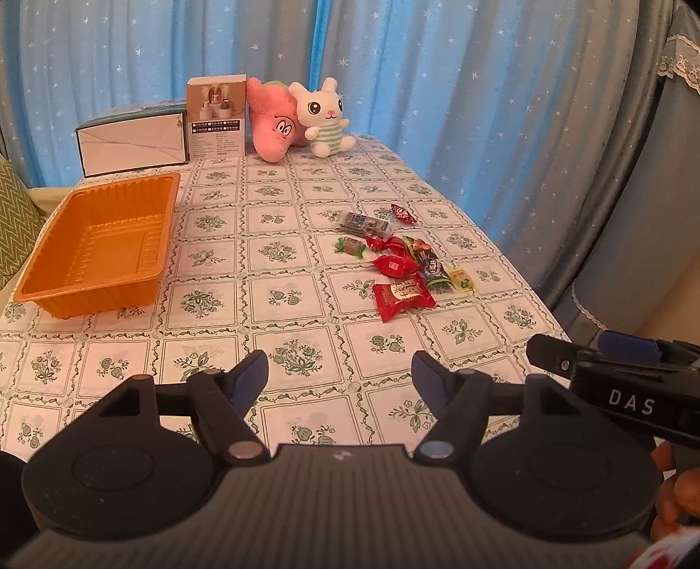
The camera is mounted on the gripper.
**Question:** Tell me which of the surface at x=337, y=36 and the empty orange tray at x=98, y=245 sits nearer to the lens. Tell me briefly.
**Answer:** The empty orange tray at x=98, y=245 is the nearer one.

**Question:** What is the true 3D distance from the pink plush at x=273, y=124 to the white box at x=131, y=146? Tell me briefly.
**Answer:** Estimated: 333 mm.

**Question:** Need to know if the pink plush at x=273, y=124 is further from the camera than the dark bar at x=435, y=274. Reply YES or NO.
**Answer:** YES.

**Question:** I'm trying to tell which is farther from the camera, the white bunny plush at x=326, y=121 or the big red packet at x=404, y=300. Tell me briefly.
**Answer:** The white bunny plush is deeper.

